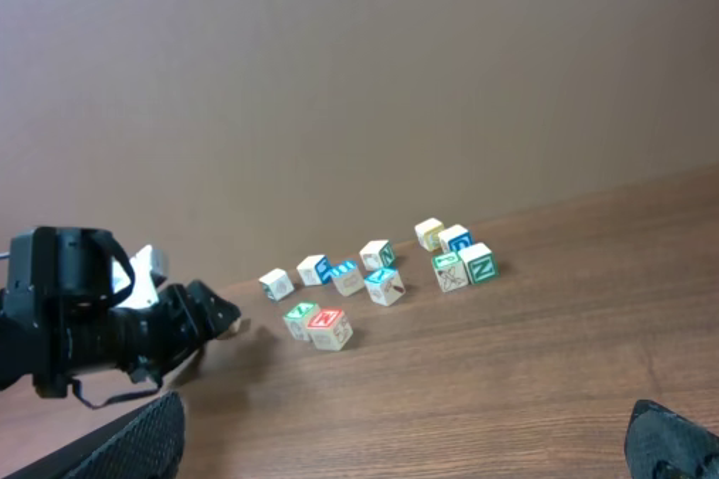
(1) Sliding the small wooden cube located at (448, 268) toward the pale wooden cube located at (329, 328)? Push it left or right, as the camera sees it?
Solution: left
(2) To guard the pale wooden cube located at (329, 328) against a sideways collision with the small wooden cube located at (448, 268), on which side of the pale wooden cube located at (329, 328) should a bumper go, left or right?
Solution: right
